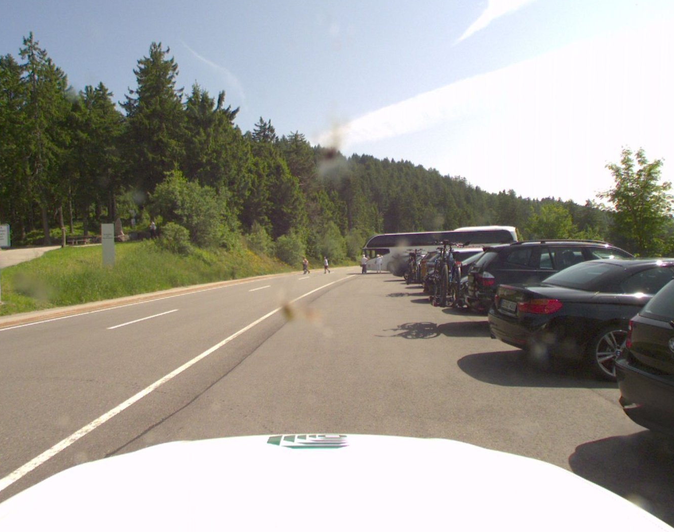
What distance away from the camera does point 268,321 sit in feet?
36.9

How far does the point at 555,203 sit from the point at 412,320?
23.3 m

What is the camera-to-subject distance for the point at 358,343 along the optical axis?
8.06m

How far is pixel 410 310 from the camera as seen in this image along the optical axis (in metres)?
12.5

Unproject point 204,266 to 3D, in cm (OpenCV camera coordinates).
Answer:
(-1036, 6, 3665)

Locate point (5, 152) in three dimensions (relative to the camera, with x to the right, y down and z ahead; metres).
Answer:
(-35.74, -12.00, 49.30)

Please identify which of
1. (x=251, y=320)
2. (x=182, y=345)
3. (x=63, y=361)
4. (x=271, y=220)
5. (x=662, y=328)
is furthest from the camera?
(x=271, y=220)

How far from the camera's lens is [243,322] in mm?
11436

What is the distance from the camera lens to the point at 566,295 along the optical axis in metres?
5.98

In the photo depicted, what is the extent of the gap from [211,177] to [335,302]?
37703 millimetres

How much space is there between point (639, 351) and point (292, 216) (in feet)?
220

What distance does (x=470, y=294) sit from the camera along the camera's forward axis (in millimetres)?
9551

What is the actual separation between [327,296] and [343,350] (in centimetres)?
1018

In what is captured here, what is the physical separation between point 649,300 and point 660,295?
0.31ft

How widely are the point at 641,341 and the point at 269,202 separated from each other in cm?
6670

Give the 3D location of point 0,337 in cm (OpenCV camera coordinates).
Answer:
(-757, 158, 1043)

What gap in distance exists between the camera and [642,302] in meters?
3.94

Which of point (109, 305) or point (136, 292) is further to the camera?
point (136, 292)

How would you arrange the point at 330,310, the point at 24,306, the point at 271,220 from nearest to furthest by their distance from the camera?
the point at 330,310, the point at 24,306, the point at 271,220

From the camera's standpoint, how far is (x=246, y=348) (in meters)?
7.98

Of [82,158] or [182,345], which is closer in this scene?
[182,345]

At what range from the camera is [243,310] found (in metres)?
14.1

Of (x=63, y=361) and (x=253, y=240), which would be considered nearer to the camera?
(x=63, y=361)
